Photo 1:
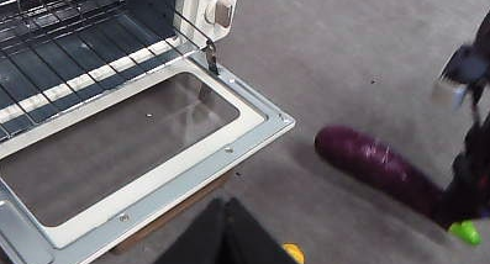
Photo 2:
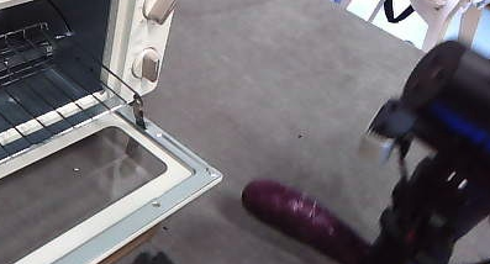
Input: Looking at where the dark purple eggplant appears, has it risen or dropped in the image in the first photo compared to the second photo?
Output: risen
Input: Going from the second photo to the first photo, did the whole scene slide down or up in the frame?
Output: up
